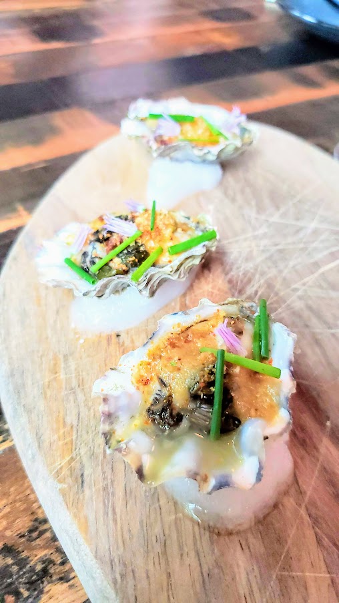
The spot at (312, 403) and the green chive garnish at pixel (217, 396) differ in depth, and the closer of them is the green chive garnish at pixel (217, 396).
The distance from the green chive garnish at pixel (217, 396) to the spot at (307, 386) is 2.1 inches.
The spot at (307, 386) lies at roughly 9.0 inches from the camera.
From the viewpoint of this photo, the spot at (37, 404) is 8.8 inches away.
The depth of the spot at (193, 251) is 9.8 inches.
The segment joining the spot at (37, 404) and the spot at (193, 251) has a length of 3.5 inches.
